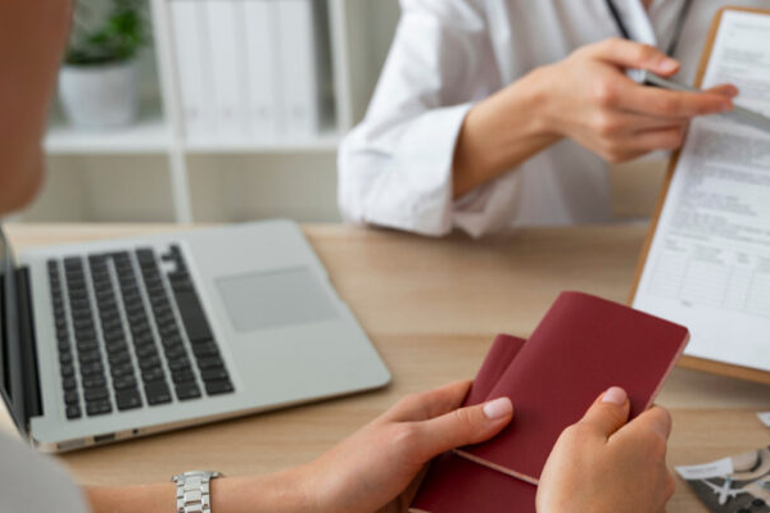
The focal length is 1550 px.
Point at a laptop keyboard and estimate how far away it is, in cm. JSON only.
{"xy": [131, 332], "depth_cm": 109.4}
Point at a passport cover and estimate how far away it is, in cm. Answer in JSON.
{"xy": [576, 376], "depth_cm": 95.1}
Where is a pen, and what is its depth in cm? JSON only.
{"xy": [735, 113], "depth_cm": 111.5}
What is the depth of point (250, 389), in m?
1.041
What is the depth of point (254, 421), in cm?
102.5
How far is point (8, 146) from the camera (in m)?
0.669
